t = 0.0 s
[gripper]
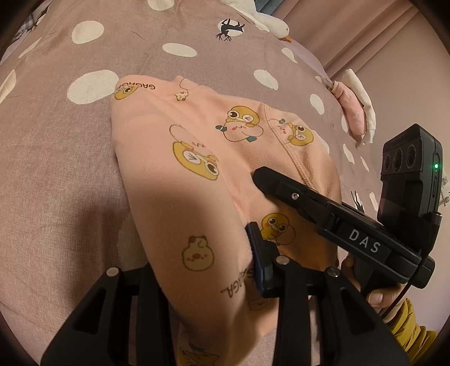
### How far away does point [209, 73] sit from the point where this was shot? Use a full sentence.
In this image, the depth of point [209, 73] is roughly 230 millimeters.

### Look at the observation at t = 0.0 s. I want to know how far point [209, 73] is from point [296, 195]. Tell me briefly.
The distance separating point [209, 73] and point [296, 195] is roughly 228 millimeters.

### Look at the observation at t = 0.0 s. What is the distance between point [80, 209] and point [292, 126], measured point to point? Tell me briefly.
As the crow flies, point [80, 209] to point [292, 126] is 185 millimeters.

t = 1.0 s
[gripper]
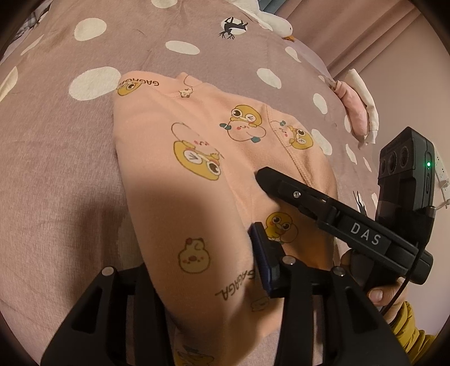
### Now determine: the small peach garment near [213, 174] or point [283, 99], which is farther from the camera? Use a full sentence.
Of the pair the small peach garment near [213, 174] and point [283, 99], the one farther out is point [283, 99].

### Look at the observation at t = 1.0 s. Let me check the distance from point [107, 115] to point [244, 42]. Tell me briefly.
The 3D distance between point [107, 115] and point [244, 42] comes to 349 millimeters.

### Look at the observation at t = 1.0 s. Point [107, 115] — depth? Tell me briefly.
The depth of point [107, 115] is 116 millimeters.

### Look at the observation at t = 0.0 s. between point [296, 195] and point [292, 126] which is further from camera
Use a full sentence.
Seen from the camera, of point [296, 195] and point [292, 126] the further one is point [292, 126].

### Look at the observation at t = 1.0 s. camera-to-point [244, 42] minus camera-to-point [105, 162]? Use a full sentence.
Relative to the camera, point [244, 42] is deeper than point [105, 162] by 191 millimeters.

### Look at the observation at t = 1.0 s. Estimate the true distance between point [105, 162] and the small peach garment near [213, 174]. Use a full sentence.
The vector from point [105, 162] to the small peach garment near [213, 174] has a length of 81 millimeters.

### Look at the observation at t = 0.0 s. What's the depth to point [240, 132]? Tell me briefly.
From the lens, point [240, 132] is about 145 millimeters away.

